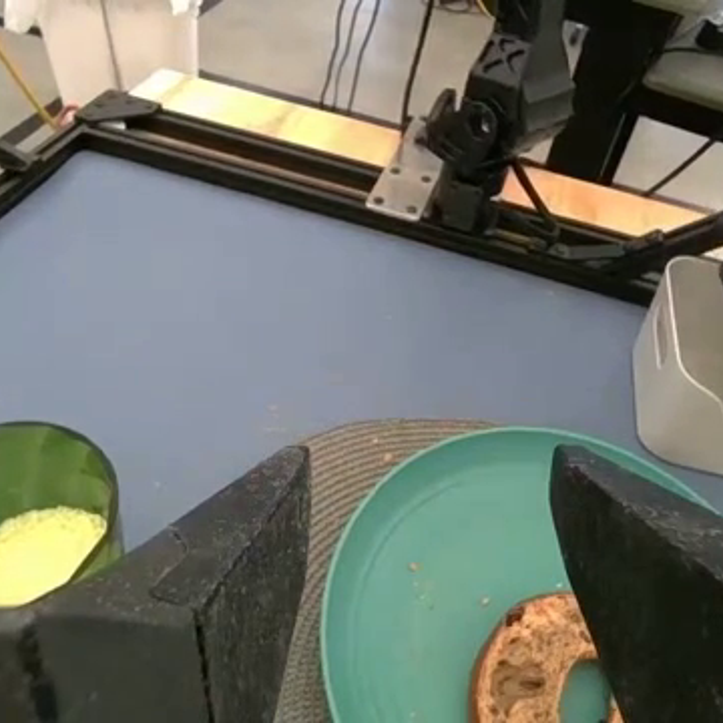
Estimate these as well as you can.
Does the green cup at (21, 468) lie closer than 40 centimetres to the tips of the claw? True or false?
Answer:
true
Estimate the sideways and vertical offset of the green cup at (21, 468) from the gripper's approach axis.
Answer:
17.4 centimetres to the left / 8.8 centimetres down
